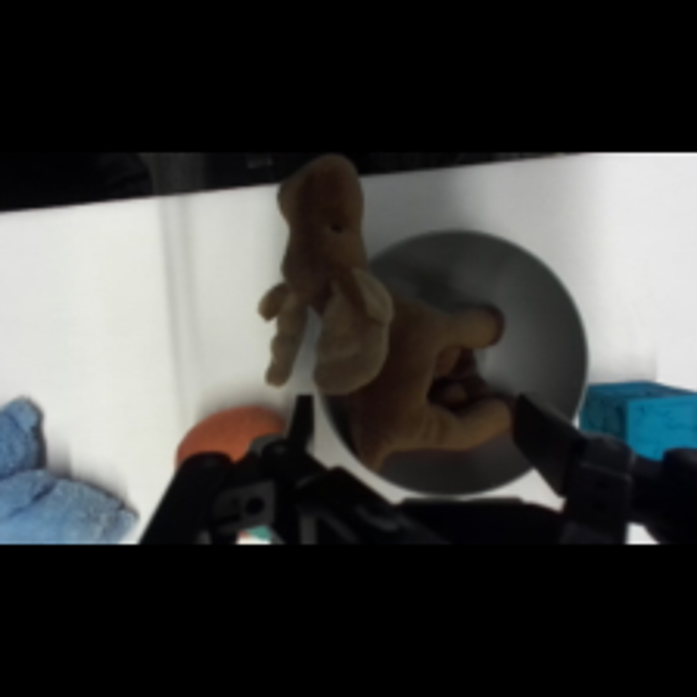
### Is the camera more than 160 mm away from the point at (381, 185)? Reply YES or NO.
YES.

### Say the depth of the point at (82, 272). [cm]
Around 30 cm.

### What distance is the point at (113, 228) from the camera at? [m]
Around 0.30 m.

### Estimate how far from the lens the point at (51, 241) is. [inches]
The point at (51, 241) sits about 12 in away.

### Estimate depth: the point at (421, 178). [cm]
Maybe 30 cm.

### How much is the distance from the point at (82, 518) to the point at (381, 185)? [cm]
I'd say 34 cm.

